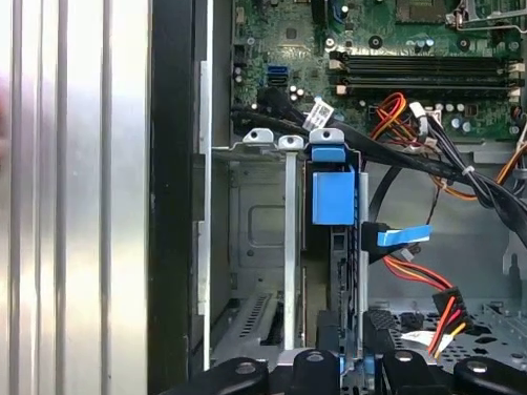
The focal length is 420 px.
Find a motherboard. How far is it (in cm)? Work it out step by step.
Position in the image: (354, 2)
Edge pixels: (234, 20), (516, 26)
Size in the image = sqrt((516 - 234)^2 + (26 - 20)^2) = 282 px
Physical size ≈ 23.2 cm
Distance = focal length * physical size / size in the image = 420 * 23.2 / 282 = 34.6 cm
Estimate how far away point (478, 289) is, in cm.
36.8
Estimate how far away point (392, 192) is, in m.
0.37
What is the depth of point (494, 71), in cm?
34.4
